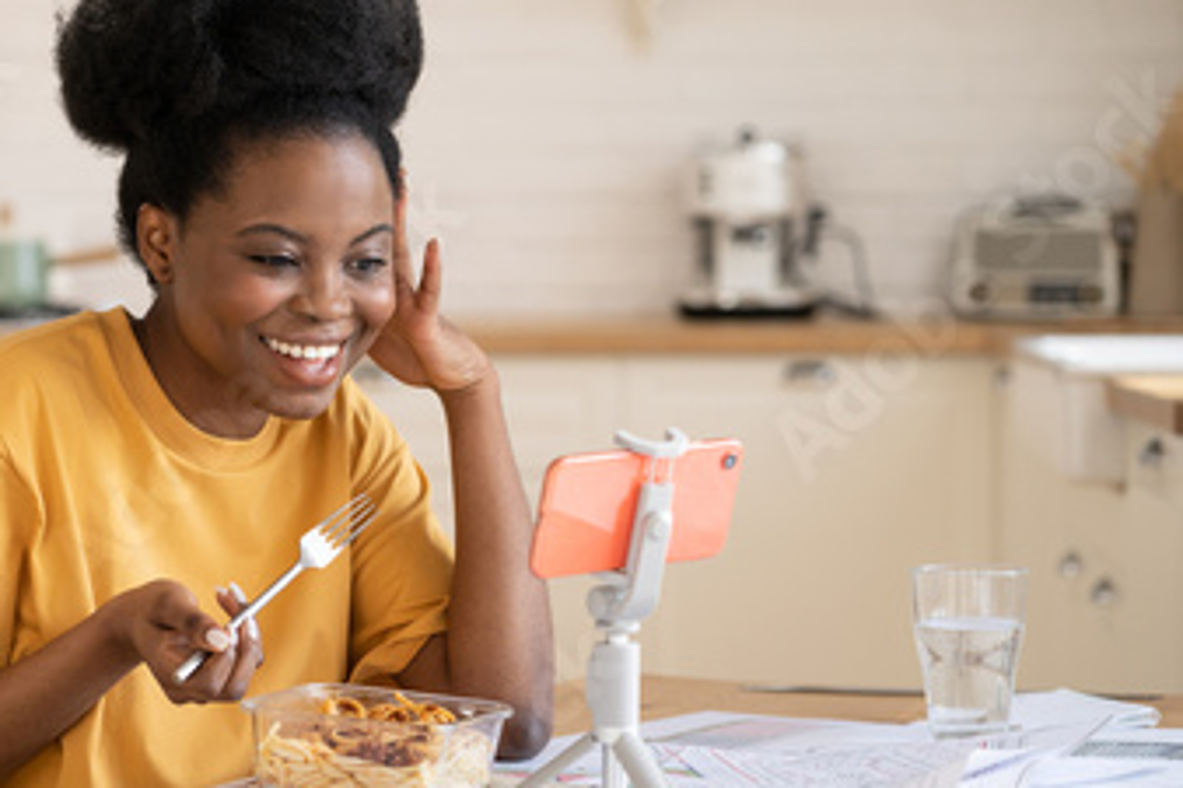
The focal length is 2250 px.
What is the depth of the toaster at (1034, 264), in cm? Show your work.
Endpoints: (950, 261), (1118, 261)
Actual size ≈ 30.2 cm
Size in pixels = 1118 − 950 = 168 px
Distance = focal length × actual size / size in pixels = 2250 × 30.2 / 168 = 404.5 cm
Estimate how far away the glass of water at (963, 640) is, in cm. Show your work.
Endpoints: (969, 567), (969, 736)
Actual size ≈ 11.0 cm
Size in pixels = 736 − 567 = 169 px
Distance = focal length × actual size / size in pixels = 2250 × 11.0 / 169 = 146.4 cm
